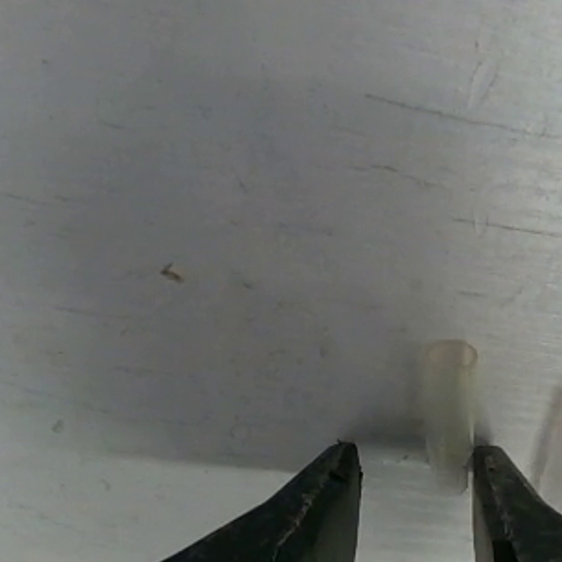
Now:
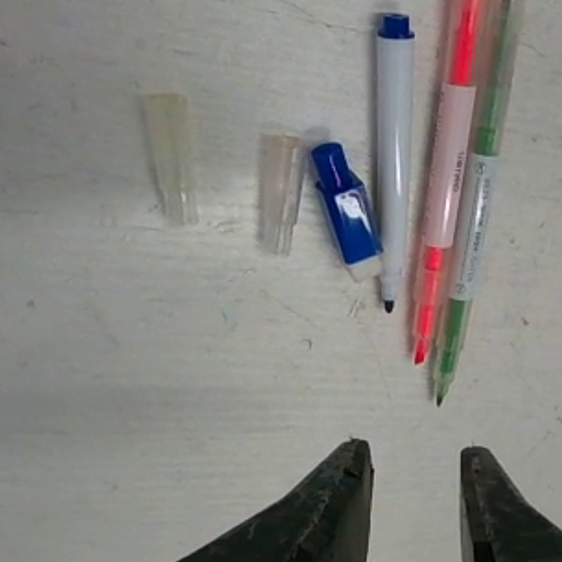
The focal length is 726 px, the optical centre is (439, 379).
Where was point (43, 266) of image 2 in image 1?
hidden
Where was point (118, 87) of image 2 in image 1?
[380, 332]
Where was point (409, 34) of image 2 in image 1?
out of view
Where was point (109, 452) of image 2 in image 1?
out of view
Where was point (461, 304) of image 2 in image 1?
out of view
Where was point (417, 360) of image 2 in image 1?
out of view
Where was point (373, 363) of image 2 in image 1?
out of view
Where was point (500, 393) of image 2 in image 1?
out of view
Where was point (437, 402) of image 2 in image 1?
out of view
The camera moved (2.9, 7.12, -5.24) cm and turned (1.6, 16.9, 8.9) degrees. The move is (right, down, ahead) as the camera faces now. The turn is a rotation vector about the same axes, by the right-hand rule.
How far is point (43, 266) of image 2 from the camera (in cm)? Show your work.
In image 1: hidden, so can't triangulate
Depth by eye ≈ 19.1 cm
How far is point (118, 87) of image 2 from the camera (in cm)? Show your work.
In image 1: (380, 332)
Lens distortion: small
Corrected for the turn = (380, 332) rotated by (-1.6, -16.9, -8.9) degrees = (148, 378)
Parallax in y = 378 - 87 = 291 px
Pixels from centre = 378 - 379 = -1 px
Depth = (focal length × move down - pixels from centre × move ahead) / parallax = (726 × 7.12 - (-1) × (-5.24)) / 291 = (5169.12 - 5.24) / 291 = 5163.88 / 291 = 17.7 cm
